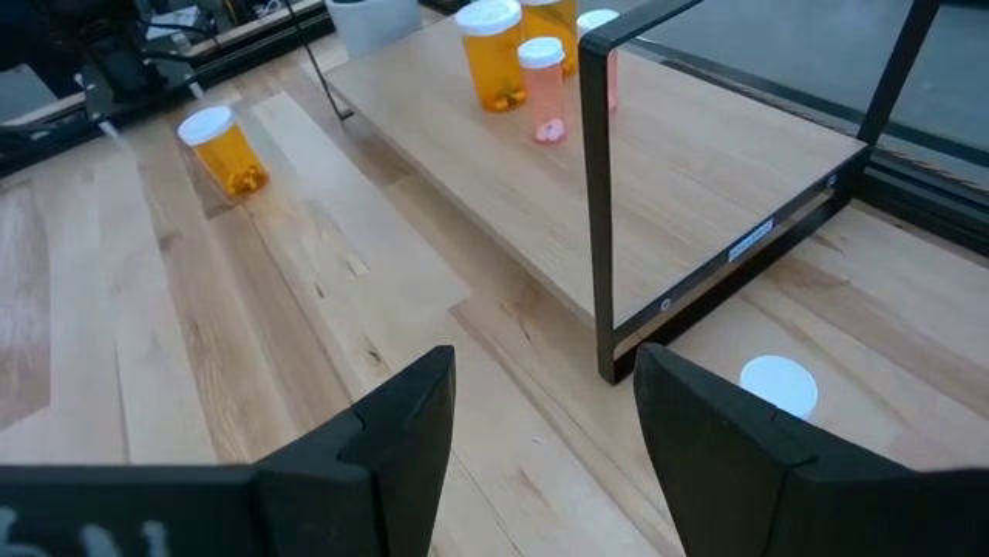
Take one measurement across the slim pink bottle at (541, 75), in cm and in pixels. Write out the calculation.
True span ≈ 6.5 cm
Edge pixels: (541, 37), (541, 143)
Span in the image = 143 - 37 = 106 px
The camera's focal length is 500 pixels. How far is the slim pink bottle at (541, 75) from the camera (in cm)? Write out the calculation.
Depth = focal length * true span / span in the image = 500 * 6.5 / 106 = 30.7 cm
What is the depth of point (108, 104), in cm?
58.7
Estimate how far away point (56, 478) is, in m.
0.036
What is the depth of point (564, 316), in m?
0.300
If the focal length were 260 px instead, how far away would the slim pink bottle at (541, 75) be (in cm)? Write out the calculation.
Depth = focal length * true span / span in the image = 260 * 6.5 / 106 = 15.9 cm
